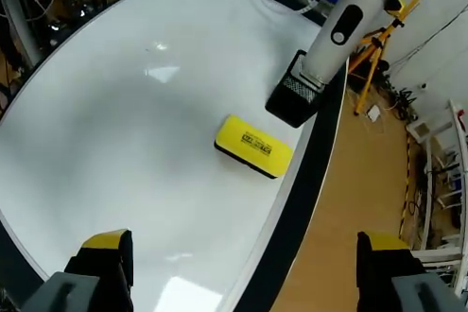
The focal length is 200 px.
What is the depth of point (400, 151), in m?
1.643
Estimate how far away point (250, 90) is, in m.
0.347
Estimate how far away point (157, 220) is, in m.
0.233
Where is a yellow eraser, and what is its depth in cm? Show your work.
Location: (238, 139)
Endpoints: (220, 128), (287, 166)
Size in the image = √((287 − 220)² + (166 − 128)²) = 77 px
Real size ≈ 11.0 cm
Depth = focal length × real size ÷ size in the image = 200 × 11.0 ÷ 77 = 28.6 cm
